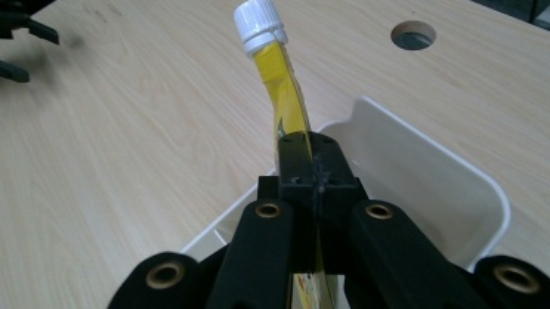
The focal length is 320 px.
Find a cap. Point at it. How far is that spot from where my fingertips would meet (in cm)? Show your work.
Where the fingertips would meet: pixel (298, 153), depth ≈ 11.2 cm
Cap: pixel (256, 18), depth ≈ 12.3 cm
Ahead = object depth − fingertip depth = 12.3 − 11.2 = 1.1 cm
Right of the fingertips ≈ -1.5 cm
Down from the fingertips ≈ -5.1 cm
Distance = √(ahead² + right² + down²) = √(1.1² + (-1.5)² + (-5.1)²) = 5.4 cm
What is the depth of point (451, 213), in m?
0.235
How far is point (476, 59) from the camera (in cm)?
33.7
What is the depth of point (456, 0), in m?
0.385
